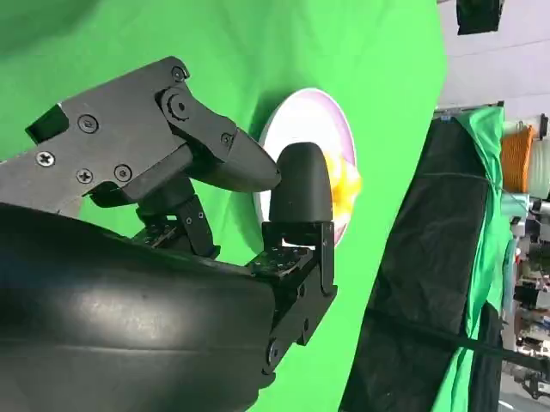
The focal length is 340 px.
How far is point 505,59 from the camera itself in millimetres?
2077

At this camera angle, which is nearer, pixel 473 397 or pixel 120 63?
pixel 120 63

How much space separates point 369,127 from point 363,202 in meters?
0.115

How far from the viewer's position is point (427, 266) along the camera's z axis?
33.52 inches

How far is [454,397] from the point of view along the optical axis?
702mm

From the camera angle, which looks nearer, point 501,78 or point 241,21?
point 241,21

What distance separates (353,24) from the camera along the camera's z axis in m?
0.440

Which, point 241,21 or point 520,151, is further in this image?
point 520,151

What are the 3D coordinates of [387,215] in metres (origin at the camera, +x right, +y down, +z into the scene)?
(0.197, 0.010, 0.593)

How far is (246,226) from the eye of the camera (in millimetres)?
319

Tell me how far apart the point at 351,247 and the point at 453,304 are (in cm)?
44.4

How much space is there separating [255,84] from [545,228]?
2.015 m

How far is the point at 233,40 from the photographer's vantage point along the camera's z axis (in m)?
0.288

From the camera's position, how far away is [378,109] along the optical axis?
1.732 ft

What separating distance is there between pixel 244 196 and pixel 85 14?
17.8cm

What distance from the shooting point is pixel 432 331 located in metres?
0.731

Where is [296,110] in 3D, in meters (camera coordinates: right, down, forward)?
(0.022, -0.103, 0.350)

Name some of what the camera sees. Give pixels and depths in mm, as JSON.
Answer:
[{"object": "plate", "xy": [301, 116], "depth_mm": 361}]
